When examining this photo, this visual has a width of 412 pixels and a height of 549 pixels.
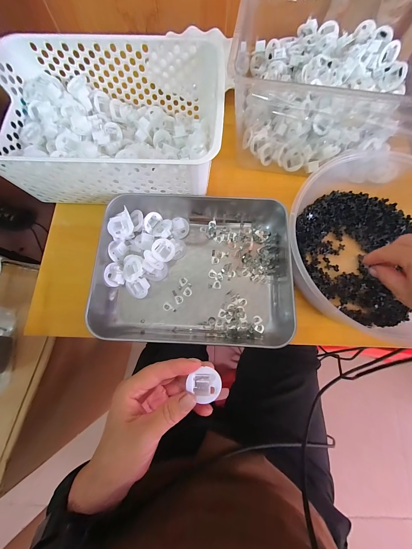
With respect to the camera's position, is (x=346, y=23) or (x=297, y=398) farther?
(x=346, y=23)

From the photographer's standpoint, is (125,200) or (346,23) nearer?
(125,200)

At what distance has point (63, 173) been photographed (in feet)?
0.89

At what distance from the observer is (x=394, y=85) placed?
356 mm

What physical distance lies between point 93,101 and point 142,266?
27.5 cm

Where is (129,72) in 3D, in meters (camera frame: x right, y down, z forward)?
(-0.115, -0.305, 0.330)

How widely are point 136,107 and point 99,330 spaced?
362mm

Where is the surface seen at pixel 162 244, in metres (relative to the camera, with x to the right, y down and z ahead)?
(-0.062, -0.043, 0.313)

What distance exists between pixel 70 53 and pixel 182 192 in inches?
10.11

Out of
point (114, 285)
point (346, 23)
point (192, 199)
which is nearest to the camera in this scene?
point (114, 285)

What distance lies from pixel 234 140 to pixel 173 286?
263mm

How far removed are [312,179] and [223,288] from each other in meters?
0.18

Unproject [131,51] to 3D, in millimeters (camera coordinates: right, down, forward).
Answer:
(-104, -314, 307)

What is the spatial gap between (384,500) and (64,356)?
1.00m

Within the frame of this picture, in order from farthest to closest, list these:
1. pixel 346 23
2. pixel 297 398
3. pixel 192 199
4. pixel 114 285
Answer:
pixel 346 23, pixel 297 398, pixel 192 199, pixel 114 285

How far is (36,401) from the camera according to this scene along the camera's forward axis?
34.5 cm

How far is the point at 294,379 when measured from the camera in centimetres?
40.3

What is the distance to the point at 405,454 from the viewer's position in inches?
26.44

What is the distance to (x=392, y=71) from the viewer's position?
14.19 inches

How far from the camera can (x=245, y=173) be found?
376 mm

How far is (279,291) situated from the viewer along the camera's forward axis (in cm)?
29.5

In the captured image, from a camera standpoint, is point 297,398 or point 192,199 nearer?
point 192,199

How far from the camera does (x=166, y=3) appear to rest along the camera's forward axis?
0.53 m
